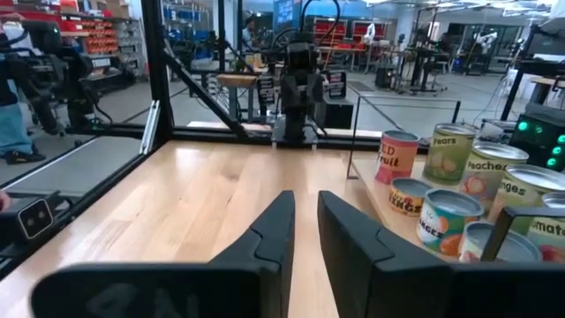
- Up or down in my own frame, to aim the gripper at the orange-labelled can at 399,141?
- Down.
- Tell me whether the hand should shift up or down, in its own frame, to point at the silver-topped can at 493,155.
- Down.
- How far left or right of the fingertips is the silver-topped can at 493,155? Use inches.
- 11.2 inches to the right.
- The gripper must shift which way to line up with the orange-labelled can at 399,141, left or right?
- Right.
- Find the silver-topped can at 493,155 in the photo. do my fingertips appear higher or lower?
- Lower.
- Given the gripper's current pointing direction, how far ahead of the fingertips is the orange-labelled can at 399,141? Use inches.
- 14.3 inches.
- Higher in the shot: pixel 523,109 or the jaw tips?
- Pixel 523,109.
